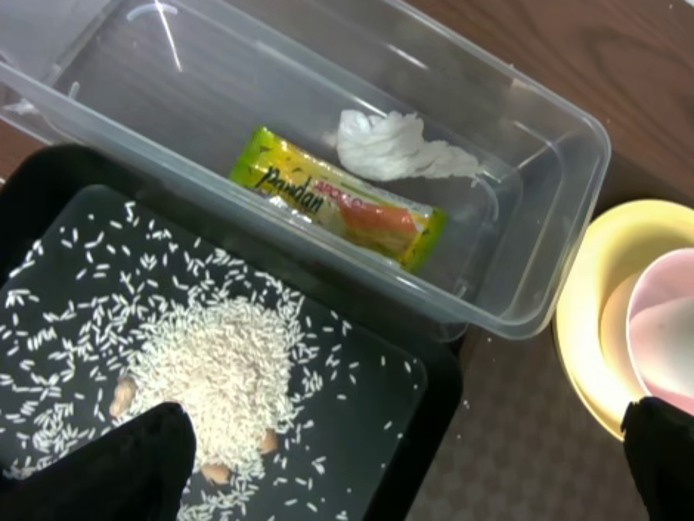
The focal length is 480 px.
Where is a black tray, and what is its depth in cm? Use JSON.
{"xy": [49, 189], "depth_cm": 27.4}
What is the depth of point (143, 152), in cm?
20.5
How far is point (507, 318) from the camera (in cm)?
23.8
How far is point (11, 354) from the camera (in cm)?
26.3
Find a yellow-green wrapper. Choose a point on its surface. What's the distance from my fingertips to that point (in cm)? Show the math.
Where the fingertips would meet: at (401, 425), depth ≈ 9.5 cm
Yellow-green wrapper: at (390, 225), depth ≈ 31.0 cm
Forward = object depth - fingertip depth = 31.0 - 9.5 = 21.5 cm
Right of the fingertips ≈ -0.9 cm
Down from the fingertips ≈ -5.4 cm
Straight-line distance = √(forward² + right² + down²) = √(21.5² + (-0.9)² + (-5.4)²) = 22.2 cm
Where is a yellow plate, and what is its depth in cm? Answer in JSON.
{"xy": [643, 228], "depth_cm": 36.7}
